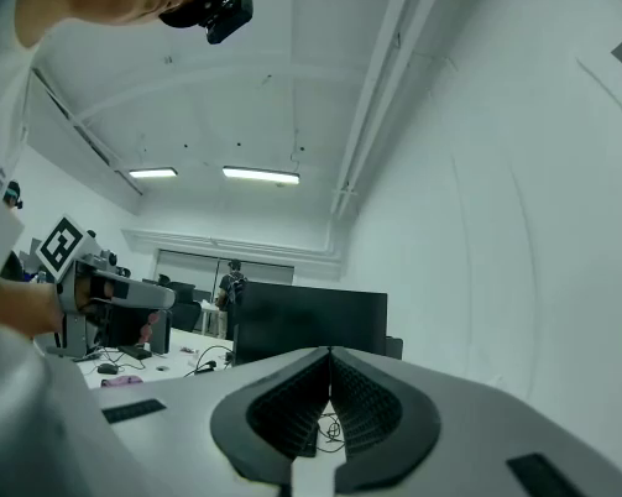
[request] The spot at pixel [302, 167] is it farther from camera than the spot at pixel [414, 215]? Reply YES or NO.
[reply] YES
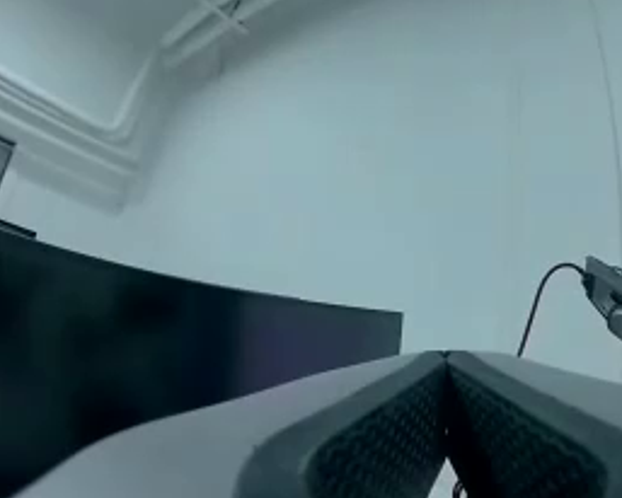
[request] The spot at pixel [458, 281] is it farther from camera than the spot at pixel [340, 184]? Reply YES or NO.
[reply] NO
